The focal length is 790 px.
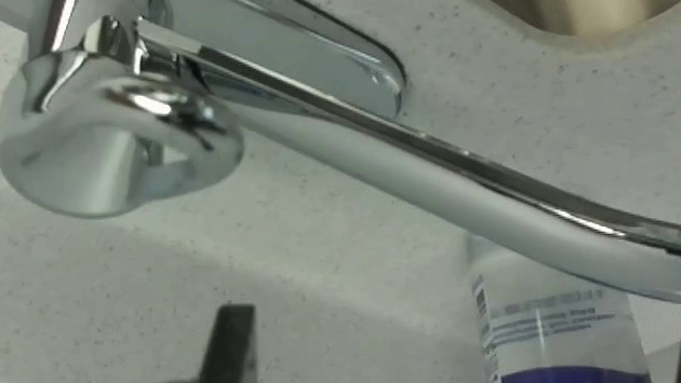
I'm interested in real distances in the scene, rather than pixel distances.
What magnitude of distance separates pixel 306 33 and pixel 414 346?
26.0 centimetres

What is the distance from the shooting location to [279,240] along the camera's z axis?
1.397 feet

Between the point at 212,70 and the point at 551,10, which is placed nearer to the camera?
the point at 212,70

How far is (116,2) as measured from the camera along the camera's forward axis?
0.851ft

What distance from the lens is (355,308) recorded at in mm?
480

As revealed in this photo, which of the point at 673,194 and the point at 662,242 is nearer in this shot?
the point at 662,242

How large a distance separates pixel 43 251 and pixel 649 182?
0.968ft

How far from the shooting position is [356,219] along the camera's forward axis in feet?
1.359

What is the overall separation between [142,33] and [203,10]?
0.041 m

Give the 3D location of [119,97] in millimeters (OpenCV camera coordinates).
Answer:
(-59, -25, 210)

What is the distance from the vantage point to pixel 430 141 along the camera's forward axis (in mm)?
215

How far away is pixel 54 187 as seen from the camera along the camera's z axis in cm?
21.4

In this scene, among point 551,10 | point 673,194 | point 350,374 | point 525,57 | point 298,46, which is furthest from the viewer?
point 350,374

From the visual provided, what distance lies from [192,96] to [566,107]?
195mm

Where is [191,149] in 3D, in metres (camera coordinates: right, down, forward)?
(-0.041, -0.012, 0.217)

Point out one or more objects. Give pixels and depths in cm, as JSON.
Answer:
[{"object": "long spout", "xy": [482, 193], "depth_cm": 20.8}]

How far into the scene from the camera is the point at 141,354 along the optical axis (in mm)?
374

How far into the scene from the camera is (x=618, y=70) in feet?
1.098
